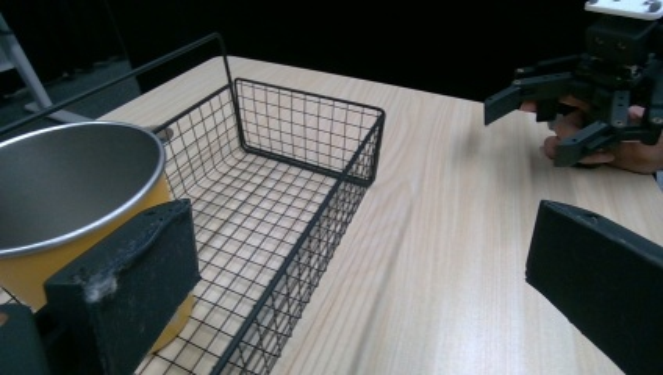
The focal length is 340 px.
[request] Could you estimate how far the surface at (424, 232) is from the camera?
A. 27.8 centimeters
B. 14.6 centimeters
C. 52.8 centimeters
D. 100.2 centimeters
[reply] A.
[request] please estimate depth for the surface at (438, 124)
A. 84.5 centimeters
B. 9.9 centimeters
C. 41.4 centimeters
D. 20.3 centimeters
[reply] C.
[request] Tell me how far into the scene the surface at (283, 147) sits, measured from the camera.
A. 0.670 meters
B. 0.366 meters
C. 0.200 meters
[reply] B.
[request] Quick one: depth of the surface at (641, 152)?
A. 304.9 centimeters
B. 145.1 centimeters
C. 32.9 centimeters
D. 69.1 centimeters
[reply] C.
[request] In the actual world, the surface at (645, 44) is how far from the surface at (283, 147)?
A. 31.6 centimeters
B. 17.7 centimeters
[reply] A.
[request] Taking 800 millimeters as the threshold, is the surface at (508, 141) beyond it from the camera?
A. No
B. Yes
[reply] A.
